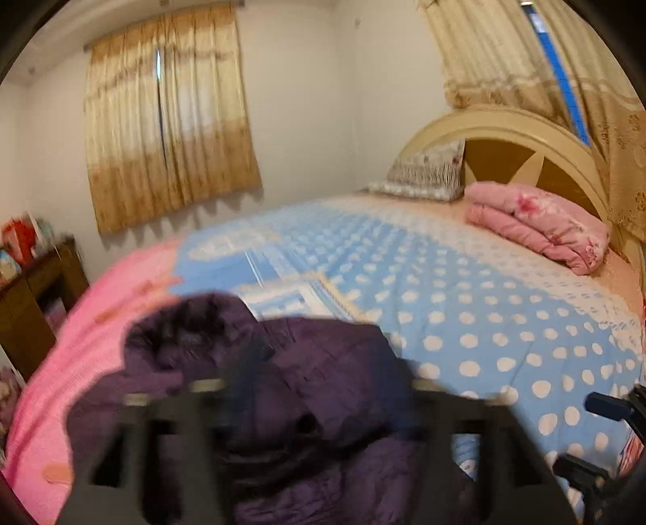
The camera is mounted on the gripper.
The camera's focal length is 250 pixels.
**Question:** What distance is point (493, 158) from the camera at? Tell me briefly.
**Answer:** From the lens, point (493, 158) is about 3 ft away.

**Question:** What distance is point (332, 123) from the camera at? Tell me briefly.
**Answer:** From the lens, point (332, 123) is about 7 ft away.

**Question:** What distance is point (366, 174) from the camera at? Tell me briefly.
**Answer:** From the lens, point (366, 174) is about 7 ft away.

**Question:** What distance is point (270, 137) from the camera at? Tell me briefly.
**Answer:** From the lens, point (270, 137) is about 6 ft away.

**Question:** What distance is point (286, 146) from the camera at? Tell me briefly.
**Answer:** From the lens, point (286, 146) is about 6 ft away.

